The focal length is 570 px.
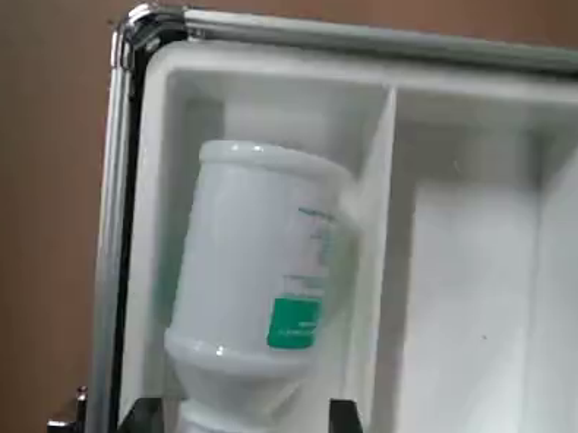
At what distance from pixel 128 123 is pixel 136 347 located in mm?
62

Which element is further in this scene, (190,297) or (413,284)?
(413,284)

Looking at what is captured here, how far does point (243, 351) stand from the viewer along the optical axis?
15.3 cm

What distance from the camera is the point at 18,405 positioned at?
264mm

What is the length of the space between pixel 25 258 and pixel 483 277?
20.5cm

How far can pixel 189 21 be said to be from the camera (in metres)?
0.156

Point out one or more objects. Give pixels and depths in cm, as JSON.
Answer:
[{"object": "medical kit", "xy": [509, 249], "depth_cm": 20.3}, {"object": "bottle", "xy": [253, 307], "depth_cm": 15.4}]

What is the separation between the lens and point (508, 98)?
171mm

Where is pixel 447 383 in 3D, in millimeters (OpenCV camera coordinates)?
(56, 60, 200)

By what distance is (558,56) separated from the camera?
16.6cm

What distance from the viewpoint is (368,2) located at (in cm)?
28.3

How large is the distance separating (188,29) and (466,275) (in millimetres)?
124

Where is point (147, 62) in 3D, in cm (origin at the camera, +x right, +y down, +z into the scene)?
(-3.9, -4.3, 15.9)

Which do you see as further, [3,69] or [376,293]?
[3,69]

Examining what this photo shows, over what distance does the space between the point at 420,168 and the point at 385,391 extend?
7.9 cm

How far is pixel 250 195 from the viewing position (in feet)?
0.511

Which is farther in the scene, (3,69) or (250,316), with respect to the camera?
(3,69)

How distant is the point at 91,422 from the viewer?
151 mm
